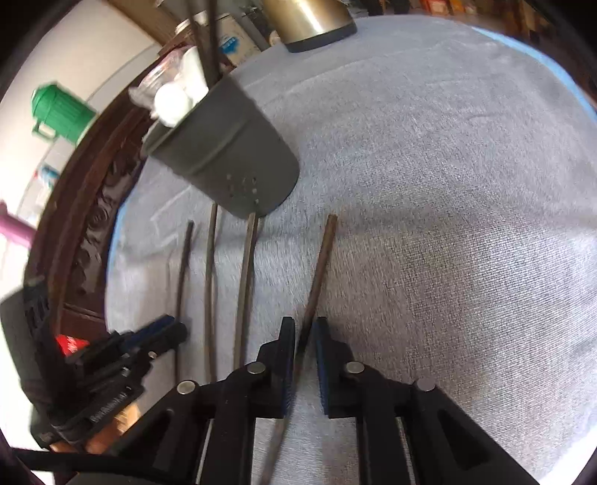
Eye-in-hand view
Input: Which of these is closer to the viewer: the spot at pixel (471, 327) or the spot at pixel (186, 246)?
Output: the spot at pixel (471, 327)
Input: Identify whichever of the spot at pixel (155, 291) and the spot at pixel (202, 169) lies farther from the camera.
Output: the spot at pixel (155, 291)
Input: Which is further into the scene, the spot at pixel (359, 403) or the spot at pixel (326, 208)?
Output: the spot at pixel (326, 208)
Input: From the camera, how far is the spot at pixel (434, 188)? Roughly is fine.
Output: 5 inches
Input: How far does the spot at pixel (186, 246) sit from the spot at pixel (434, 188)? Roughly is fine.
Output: 9 inches
